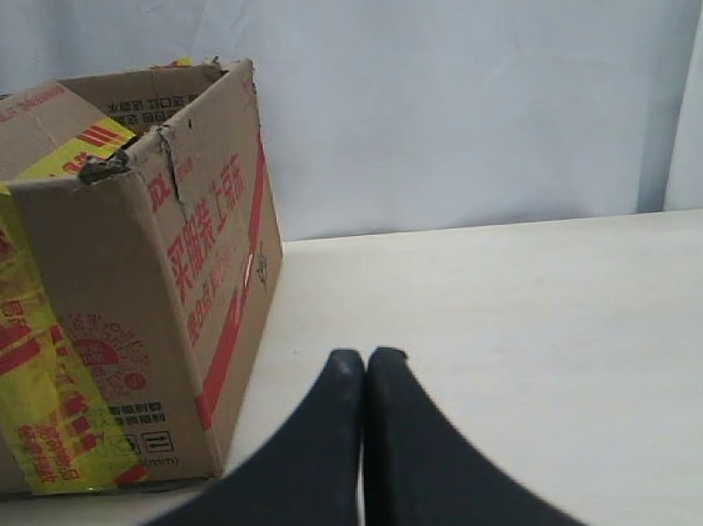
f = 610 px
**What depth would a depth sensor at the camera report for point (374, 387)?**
99 millimeters.

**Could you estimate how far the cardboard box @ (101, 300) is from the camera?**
342 millimeters.

